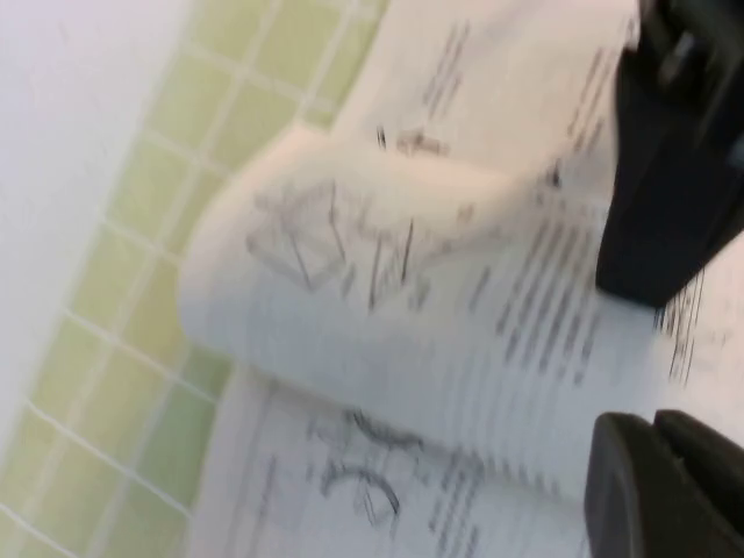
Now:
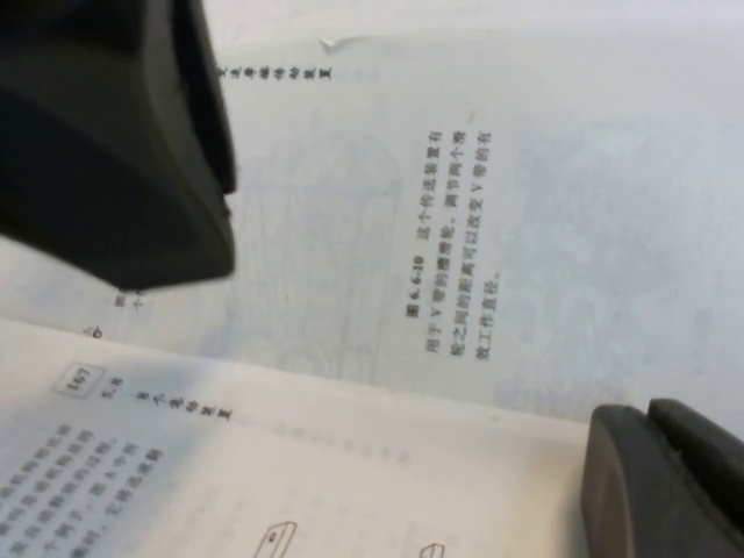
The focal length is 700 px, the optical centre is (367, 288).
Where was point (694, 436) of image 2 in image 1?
on the gripper
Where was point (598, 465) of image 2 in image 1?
on the gripper
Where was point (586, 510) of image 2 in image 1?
on the gripper
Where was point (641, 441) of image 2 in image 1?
on the gripper
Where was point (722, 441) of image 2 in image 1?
on the gripper
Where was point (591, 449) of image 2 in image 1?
on the gripper
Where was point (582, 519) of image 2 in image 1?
on the gripper
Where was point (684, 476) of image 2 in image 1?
on the gripper
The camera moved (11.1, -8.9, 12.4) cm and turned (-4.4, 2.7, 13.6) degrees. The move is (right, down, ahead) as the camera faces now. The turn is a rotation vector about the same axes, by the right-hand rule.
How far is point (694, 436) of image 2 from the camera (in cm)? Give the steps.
In image 1: it moves with the camera, so can't triangulate
Depth ≈ 10.0 cm
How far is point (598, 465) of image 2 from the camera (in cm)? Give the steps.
In image 1: it moves with the camera, so can't triangulate
Depth ≈ 10.8 cm
